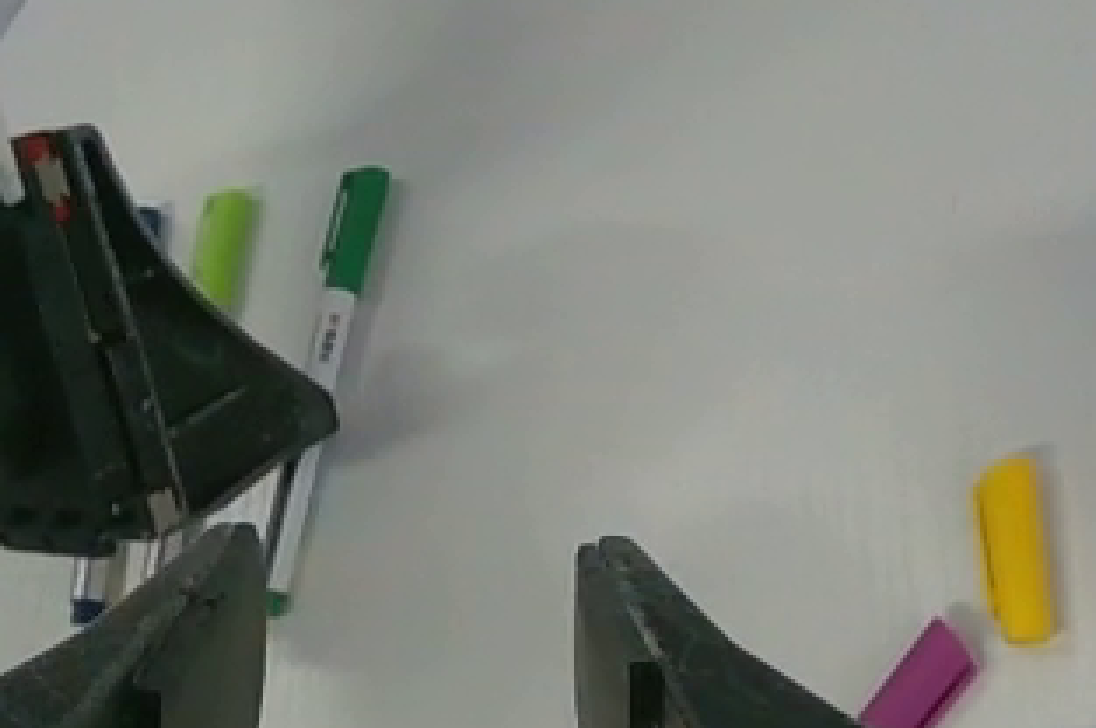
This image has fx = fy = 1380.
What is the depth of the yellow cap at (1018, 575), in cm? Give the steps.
True span: about 4.3 cm
Endpoints: (1006, 457), (1025, 645)
Span in the image = sqrt((1025 - 1006)^2 + (645 - 457)^2) = 189 px
Distance = focal length * true span / span in the image = 1380 * 4.3 / 189 = 31.4 cm
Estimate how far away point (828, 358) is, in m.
0.352
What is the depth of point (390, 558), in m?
0.389
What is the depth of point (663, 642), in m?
0.106
